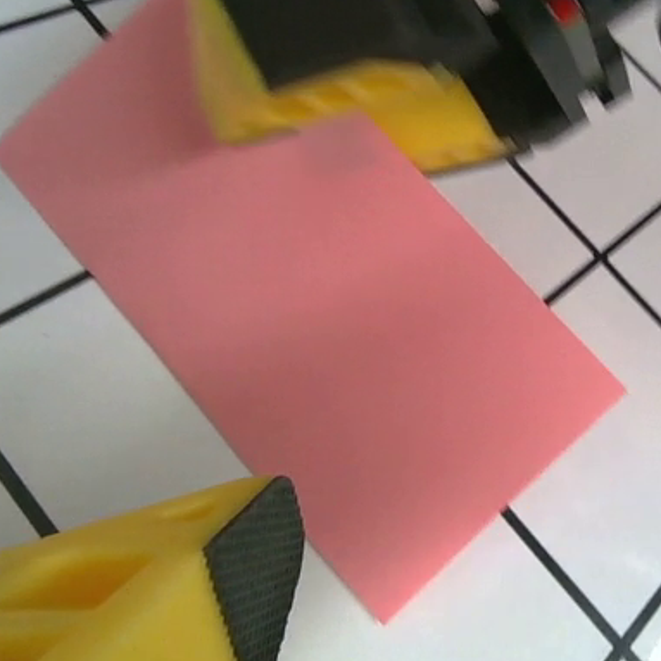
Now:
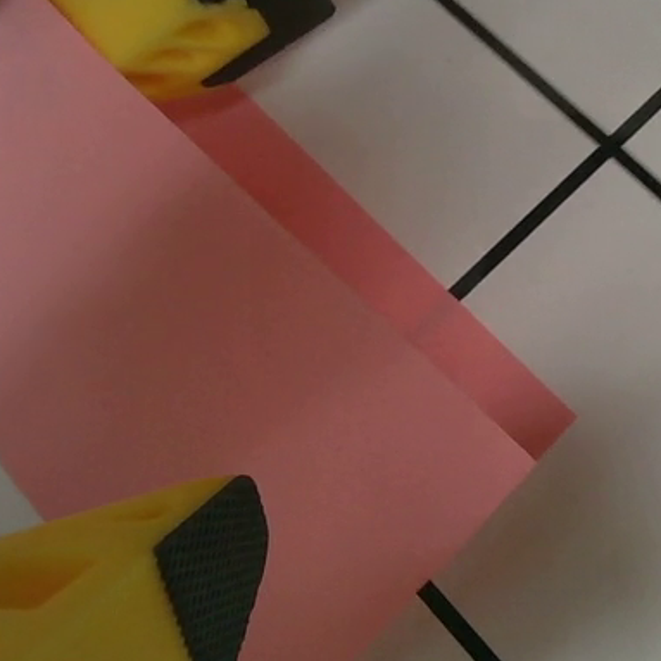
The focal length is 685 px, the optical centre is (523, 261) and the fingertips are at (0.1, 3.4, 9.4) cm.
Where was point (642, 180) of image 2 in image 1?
[618, 278]
